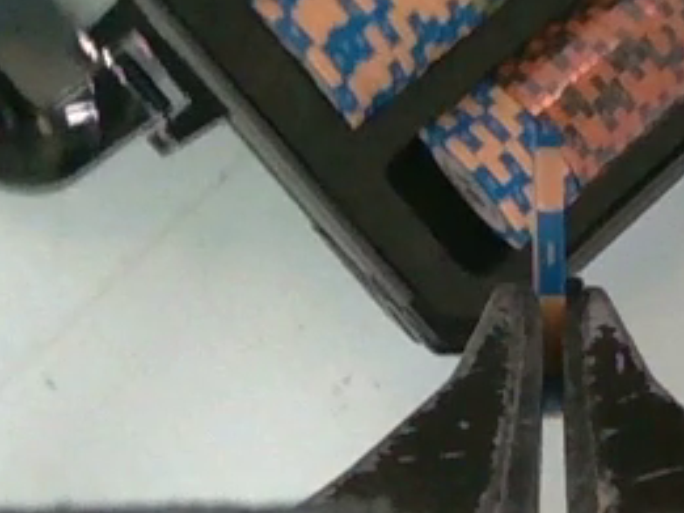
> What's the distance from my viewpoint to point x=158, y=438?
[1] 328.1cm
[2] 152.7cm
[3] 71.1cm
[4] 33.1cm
4
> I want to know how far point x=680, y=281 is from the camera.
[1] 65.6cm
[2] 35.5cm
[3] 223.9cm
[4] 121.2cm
2
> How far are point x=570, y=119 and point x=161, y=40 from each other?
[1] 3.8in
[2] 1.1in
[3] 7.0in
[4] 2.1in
1
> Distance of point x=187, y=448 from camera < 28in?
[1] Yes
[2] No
1
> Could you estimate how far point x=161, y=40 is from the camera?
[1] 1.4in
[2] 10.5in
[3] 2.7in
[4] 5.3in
2
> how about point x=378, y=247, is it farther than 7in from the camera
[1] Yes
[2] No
1
